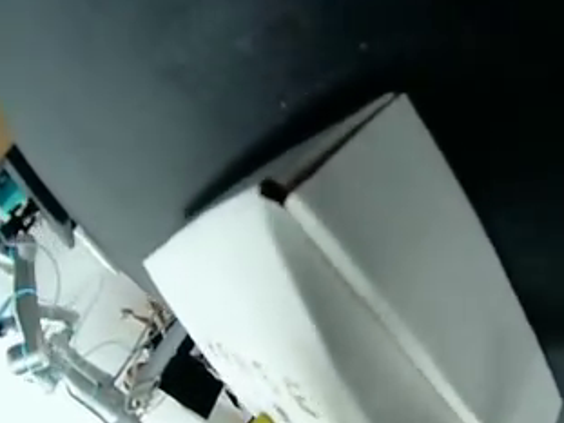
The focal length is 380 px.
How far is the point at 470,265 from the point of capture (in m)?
0.084

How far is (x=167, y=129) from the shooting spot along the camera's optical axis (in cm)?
17.1

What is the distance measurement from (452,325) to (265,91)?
0.084 m

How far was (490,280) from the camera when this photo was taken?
8.8 cm

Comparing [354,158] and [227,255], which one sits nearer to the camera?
[354,158]

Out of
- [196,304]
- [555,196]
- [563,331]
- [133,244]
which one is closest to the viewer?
[555,196]

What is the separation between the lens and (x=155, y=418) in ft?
9.384

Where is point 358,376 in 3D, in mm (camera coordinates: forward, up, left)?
(75, -35, -16)

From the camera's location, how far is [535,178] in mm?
69

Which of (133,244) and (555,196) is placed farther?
(133,244)

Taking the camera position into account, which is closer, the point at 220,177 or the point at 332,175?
the point at 332,175

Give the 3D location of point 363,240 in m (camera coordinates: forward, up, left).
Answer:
(0.070, -0.005, -0.015)

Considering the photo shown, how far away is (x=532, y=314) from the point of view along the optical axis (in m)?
0.094

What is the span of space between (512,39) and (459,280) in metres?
0.057

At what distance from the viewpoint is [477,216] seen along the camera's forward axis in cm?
8.8

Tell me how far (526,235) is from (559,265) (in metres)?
0.013

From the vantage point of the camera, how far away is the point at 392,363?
0.249ft

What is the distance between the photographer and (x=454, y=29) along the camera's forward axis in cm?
6.3

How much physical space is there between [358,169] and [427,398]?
2.30 inches

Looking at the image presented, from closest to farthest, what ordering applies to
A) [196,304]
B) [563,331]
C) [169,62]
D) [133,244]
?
[563,331], [169,62], [196,304], [133,244]

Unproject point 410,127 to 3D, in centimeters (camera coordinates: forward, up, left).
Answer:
(7.9, 1.9, -2.6)

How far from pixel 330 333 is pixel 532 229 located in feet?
0.180
